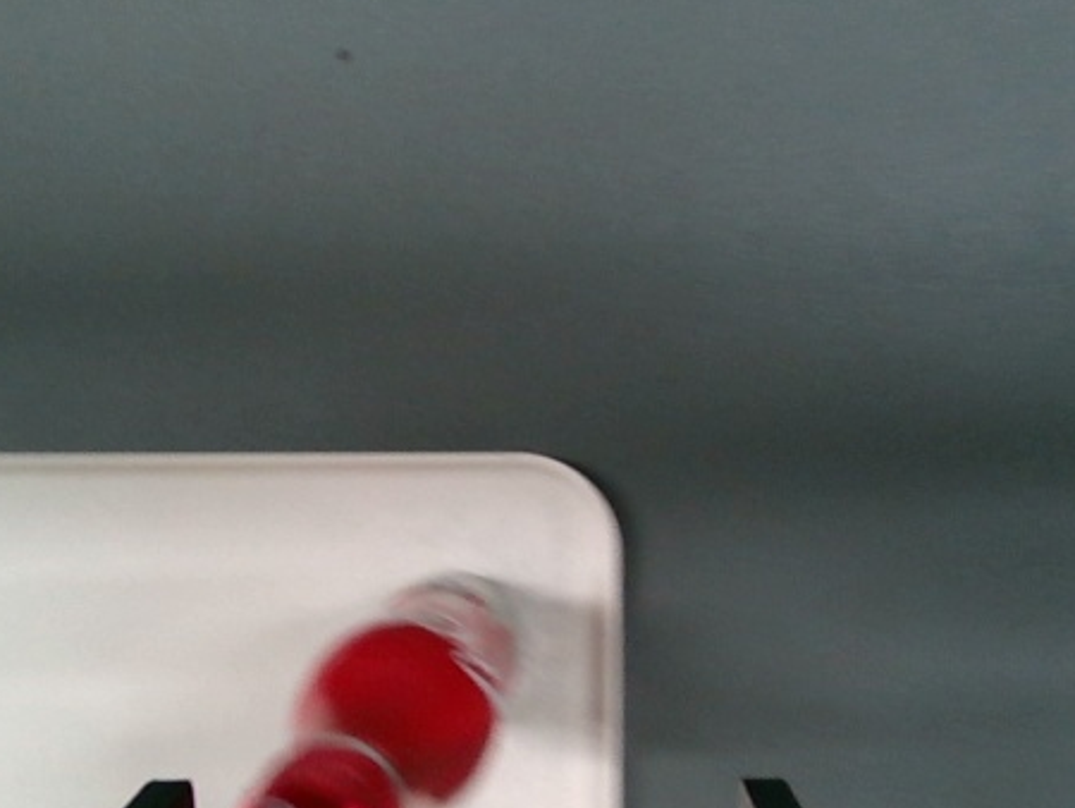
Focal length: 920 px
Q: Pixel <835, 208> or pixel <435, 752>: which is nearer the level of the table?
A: Pixel <835, 208>
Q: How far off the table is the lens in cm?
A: 34.0 centimeters
